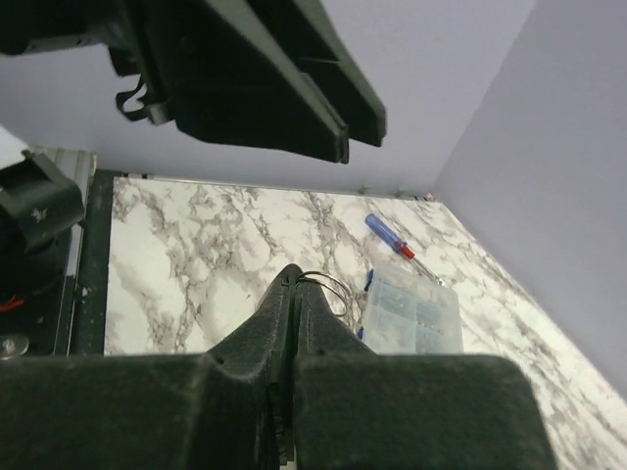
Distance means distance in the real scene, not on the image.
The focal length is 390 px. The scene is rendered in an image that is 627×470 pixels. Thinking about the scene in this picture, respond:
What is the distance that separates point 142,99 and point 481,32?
2.482ft

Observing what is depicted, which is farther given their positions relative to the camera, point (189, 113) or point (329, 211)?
point (329, 211)

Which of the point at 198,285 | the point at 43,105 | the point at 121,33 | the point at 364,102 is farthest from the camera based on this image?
the point at 43,105

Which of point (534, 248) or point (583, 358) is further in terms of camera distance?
point (534, 248)

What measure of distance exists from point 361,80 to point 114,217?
49.9cm

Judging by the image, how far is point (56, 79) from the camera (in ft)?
1.81

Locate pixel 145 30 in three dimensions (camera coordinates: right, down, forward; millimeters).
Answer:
(-70, -84, 155)

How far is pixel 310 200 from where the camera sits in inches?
29.18

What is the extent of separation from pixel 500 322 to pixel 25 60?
0.81 metres

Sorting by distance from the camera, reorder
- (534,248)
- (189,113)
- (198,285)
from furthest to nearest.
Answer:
(534,248) > (198,285) > (189,113)

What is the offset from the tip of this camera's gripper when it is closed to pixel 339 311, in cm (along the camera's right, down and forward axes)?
(3.8, 8.4, 38.8)

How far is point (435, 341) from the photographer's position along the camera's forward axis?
0.50 metres

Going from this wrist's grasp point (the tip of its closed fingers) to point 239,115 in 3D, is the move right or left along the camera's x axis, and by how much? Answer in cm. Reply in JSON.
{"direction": "left", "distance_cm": 2.6}

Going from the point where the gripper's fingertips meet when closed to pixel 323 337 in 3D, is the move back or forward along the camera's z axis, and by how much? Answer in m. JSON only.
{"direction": "back", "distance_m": 0.062}

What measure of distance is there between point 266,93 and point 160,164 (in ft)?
1.99

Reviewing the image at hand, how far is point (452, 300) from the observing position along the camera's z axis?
1.914 ft

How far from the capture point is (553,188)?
700mm

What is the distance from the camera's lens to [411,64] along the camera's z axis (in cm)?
72.5

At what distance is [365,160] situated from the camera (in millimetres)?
841

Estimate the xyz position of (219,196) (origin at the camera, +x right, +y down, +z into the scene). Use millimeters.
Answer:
(-166, -71, 661)

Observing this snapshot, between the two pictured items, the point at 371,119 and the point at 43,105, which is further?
the point at 43,105

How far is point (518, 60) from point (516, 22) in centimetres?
7.0

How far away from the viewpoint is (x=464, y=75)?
0.78 metres

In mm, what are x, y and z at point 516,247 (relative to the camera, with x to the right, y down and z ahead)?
(401, 19, 765)

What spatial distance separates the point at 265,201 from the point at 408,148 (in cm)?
36.6

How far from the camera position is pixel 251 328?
9.3 cm

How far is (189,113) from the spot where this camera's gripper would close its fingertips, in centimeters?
9.3
